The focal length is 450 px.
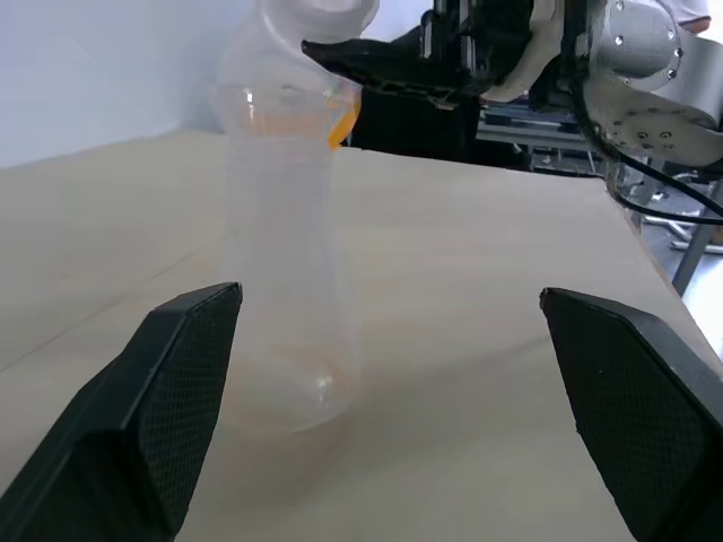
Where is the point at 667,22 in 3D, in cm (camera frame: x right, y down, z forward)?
(15.2, -12.5, 21.8)

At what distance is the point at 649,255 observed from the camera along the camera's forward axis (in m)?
0.47

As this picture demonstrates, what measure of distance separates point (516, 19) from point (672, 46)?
8.7cm

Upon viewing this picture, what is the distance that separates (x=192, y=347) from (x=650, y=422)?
7.1 cm

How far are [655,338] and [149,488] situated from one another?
0.08 meters

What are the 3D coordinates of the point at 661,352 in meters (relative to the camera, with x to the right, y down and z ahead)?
(0.045, 0.012, 0.066)

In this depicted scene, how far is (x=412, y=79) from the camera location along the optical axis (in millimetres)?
208

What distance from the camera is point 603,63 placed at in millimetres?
215

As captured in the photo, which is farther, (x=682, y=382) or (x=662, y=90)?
(x=662, y=90)

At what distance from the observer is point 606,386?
0.08 m

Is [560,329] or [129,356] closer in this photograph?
[129,356]

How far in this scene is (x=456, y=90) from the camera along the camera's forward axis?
0.21 metres

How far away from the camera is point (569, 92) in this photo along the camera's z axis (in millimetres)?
220

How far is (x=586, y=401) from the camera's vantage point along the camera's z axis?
8.2 centimetres

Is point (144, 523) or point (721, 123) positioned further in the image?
point (721, 123)

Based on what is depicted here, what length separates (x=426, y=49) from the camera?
8.25 inches

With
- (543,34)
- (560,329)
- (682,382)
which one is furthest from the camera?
(543,34)

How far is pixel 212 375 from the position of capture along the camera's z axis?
8.3 cm

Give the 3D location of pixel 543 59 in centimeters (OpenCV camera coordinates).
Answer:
(8.7, -10.2, 21.0)

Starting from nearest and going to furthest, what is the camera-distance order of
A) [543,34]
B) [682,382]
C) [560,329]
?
1. [682,382]
2. [560,329]
3. [543,34]

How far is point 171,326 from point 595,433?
0.07 metres

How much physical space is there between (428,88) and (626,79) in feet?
0.34

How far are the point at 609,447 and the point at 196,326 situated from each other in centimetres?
7.3
